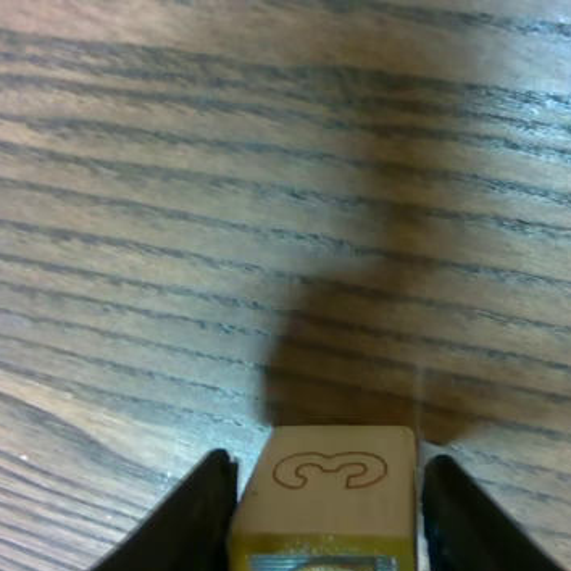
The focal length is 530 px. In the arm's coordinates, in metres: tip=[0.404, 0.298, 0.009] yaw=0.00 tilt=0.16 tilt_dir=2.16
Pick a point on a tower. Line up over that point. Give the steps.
Tower: pixel (325, 486)
Spot straight below the gripper: (342, 480)
Error right in the image ≈ -0.002 m
Error up in the image ≈ 0.005 m
Image right, in the arm's axes = (cos(yaw), sin(yaw)) = (cos(0.00), sin(0.00)) = (1.000, 0.000)
Image up, in the arm's axes = (-sin(yaw), cos(yaw)) = (0.000, 1.000)
Move = error right · image right + error up · image up = -0.002 · (1.000, 0.000) + 0.005 · (0.000, 1.000) = (-0.002, 0.005) m
Goal = tip + move = (0.404, 0.298) + (-0.002, 0.005) = (0.402, 0.303) m
Length of the move = √((-0.002)² + 0.005²) = 0.005 m
Lined up before the move (within 0.02 m)? 0.005 < 0.02, so yes
